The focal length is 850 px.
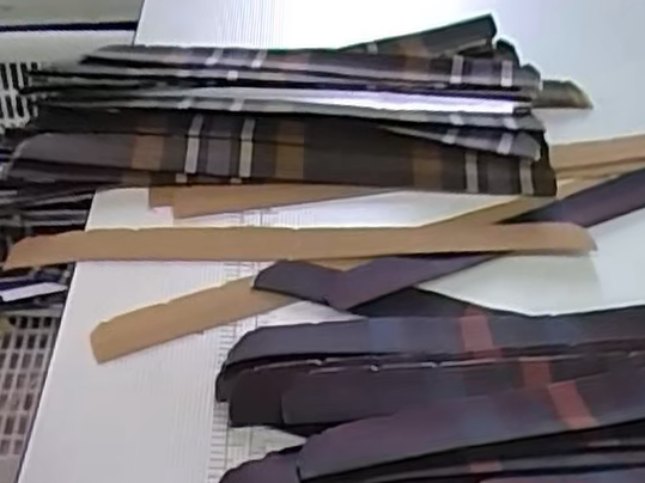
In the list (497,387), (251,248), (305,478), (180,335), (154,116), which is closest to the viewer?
(305,478)

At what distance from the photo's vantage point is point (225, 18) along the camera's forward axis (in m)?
0.626

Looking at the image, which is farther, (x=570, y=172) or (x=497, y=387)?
(x=570, y=172)

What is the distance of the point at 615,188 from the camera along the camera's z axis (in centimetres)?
41.6

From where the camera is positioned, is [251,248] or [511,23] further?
[511,23]

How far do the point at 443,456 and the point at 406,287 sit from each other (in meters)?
0.090

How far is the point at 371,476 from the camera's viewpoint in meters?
0.280

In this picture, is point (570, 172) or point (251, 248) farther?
point (570, 172)

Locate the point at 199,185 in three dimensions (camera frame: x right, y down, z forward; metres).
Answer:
(-0.059, -0.027, 0.403)

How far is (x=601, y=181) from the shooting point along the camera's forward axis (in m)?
0.424

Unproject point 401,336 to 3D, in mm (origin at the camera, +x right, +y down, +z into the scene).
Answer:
(31, 37, 332)

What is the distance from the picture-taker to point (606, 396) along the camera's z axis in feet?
1.011

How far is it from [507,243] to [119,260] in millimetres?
173

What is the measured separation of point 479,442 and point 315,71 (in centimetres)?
24.0

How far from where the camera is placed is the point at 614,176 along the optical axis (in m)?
0.425

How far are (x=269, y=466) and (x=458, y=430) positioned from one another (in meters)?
0.066

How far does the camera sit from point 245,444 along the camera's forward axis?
0.305 meters

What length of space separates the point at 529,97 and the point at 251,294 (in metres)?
0.196

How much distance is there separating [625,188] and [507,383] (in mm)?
153

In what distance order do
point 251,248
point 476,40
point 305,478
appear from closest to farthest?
point 305,478
point 251,248
point 476,40

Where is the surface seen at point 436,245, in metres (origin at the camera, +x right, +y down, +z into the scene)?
(0.050, 0.002, 0.379)

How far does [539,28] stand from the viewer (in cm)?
58.5

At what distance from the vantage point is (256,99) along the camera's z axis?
1.445 ft
